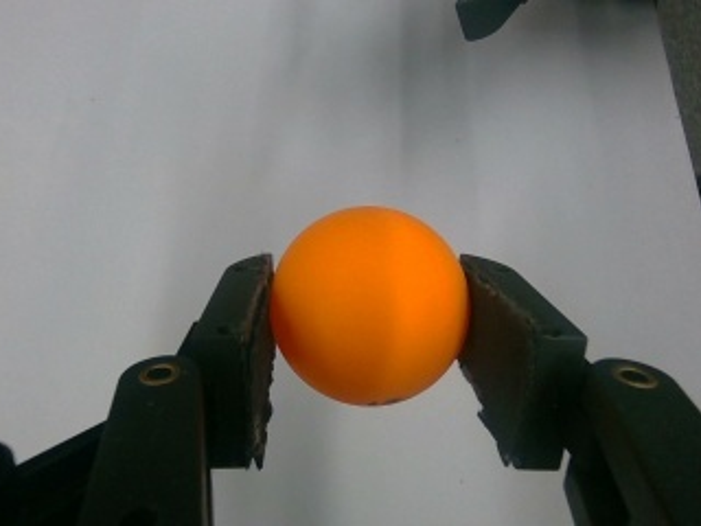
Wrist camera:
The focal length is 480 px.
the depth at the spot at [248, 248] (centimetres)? about 28.6 centimetres
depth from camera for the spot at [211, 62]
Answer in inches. about 13.0 inches
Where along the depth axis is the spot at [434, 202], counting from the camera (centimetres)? about 28.1 centimetres
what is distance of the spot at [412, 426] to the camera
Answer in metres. about 0.246 metres
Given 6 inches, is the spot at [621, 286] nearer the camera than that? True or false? false
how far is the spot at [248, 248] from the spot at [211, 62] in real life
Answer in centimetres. about 14.6 centimetres
